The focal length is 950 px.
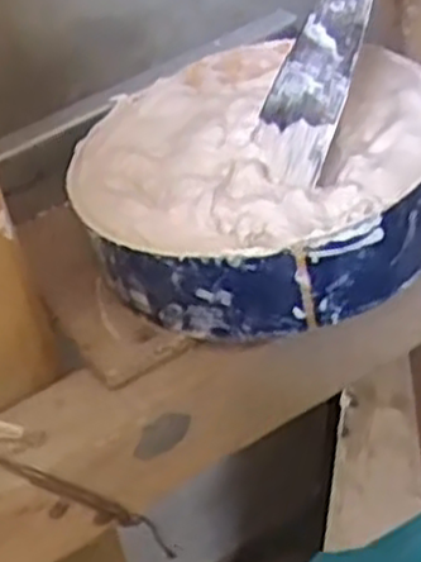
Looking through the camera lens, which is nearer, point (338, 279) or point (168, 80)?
point (338, 279)

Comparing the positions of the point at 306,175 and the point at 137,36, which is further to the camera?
the point at 137,36

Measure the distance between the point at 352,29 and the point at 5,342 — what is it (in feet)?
0.548

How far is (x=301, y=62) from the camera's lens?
0.366 m

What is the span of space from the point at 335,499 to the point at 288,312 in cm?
154.8

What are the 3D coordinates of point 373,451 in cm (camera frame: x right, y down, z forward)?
(25.5, 26.5, 146.5)

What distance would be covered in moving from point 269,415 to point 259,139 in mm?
110

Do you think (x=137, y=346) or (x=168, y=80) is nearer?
(x=137, y=346)

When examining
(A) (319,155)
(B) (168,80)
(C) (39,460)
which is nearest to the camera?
(C) (39,460)

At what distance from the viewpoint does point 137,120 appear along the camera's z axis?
403mm

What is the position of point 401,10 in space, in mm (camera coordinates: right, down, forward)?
(80, -113, 396)

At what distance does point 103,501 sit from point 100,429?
28 mm

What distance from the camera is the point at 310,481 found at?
0.608 m

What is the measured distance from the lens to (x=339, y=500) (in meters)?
1.788

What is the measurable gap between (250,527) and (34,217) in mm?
294

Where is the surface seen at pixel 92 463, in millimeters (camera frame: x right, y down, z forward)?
(-39, 61, 317)

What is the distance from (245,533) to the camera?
0.619m

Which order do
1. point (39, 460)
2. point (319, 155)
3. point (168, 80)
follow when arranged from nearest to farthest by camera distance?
point (39, 460), point (319, 155), point (168, 80)

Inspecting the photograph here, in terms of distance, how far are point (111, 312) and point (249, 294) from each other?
66 millimetres

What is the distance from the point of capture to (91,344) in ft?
1.125

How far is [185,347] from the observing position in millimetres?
336

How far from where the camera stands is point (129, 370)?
331mm

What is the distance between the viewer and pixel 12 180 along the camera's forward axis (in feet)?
1.368
